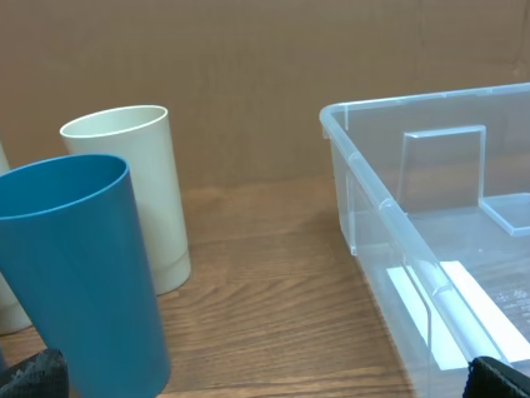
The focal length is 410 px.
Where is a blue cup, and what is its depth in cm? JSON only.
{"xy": [50, 213], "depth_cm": 20.0}
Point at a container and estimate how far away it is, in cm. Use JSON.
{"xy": [503, 179], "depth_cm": 46.6}
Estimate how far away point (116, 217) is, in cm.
22.7
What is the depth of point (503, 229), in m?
0.431
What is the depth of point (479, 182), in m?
0.460
